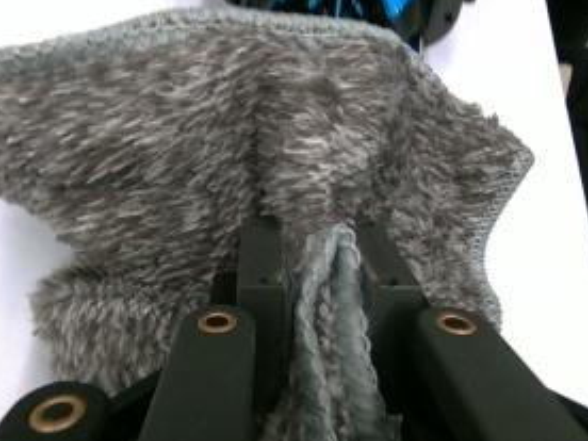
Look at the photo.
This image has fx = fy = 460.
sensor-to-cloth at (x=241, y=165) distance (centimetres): 9.7
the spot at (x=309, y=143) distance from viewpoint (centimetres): 9.2
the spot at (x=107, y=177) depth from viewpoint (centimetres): 9.0
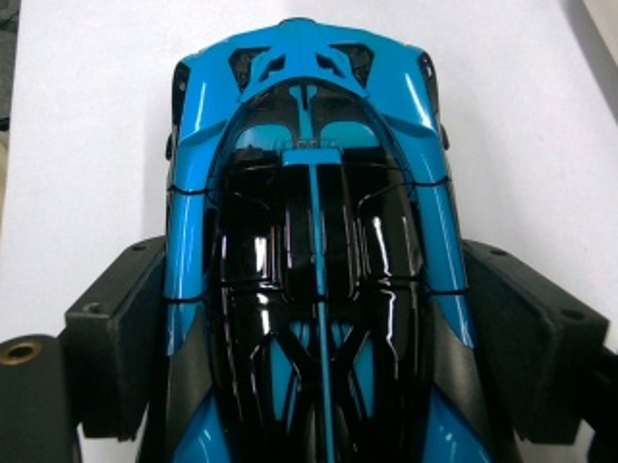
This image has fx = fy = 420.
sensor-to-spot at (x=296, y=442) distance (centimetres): 6.4
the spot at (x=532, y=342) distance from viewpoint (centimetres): 6.6
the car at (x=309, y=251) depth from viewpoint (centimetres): 7.1
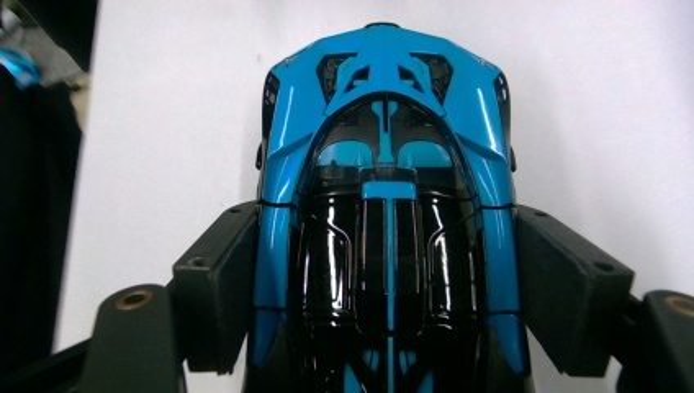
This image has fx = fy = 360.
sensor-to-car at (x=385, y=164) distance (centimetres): 8.0
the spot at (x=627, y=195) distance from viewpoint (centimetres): 10.9
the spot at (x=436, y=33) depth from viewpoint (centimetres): 13.1
